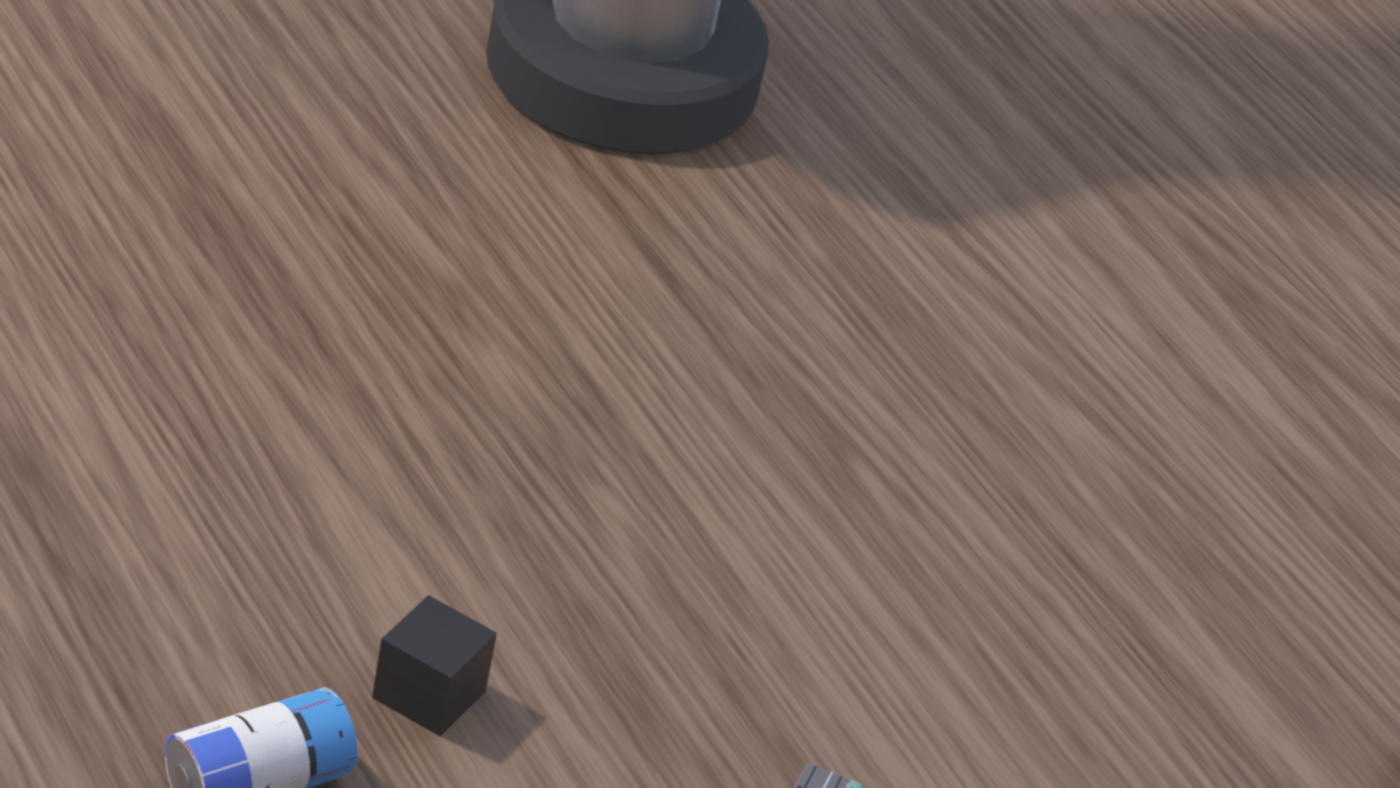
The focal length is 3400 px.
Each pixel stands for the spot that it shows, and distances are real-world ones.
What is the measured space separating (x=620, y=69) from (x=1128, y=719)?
0.41 metres

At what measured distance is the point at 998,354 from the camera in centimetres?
151.0

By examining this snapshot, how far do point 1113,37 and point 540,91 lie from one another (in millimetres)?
329

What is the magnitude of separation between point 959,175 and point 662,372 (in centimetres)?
22.7

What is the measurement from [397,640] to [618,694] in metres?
0.10

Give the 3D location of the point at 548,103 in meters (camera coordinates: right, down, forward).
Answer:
(-0.070, -0.134, 1.569)

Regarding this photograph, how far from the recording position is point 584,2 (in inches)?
61.62

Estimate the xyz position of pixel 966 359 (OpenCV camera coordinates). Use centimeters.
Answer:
(11.8, -1.5, 150.3)

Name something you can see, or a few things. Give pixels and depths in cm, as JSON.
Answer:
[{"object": "cube", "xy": [434, 665], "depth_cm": 125.4}]

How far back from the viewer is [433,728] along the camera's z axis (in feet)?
4.17

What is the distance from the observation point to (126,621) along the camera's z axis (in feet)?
4.22

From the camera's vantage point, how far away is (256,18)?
160.9 centimetres

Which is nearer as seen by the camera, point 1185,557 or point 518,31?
point 1185,557

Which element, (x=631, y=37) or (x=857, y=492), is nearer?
(x=857, y=492)

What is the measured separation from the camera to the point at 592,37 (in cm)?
157.3

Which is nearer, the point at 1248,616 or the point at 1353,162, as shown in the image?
the point at 1248,616

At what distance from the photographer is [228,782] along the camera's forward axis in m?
1.20

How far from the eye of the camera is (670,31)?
156.8 centimetres
